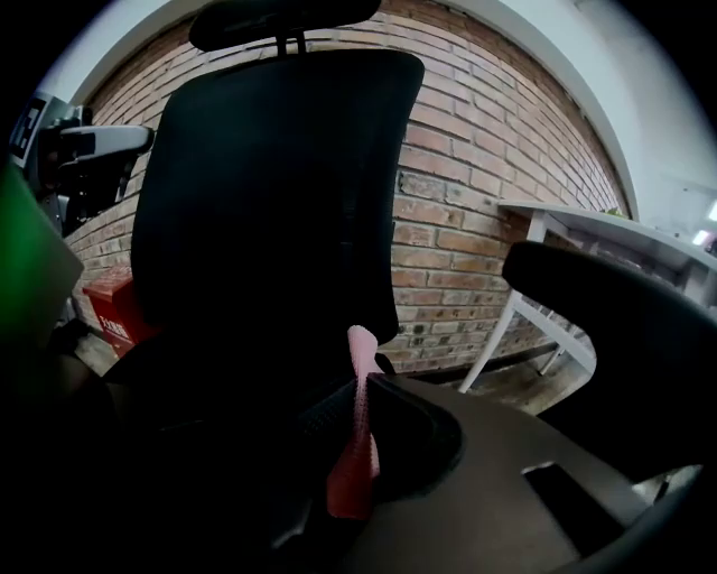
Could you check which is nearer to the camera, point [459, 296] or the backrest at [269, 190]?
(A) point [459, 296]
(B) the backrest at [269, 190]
(B) the backrest at [269, 190]
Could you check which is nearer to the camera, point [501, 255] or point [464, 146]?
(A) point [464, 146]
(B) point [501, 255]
(A) point [464, 146]
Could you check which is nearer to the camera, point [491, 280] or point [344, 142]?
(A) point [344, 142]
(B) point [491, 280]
(A) point [344, 142]
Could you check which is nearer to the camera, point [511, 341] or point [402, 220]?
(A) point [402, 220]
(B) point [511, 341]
(A) point [402, 220]
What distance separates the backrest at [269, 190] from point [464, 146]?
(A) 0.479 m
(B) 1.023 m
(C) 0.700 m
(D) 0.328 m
(A) 0.479 m
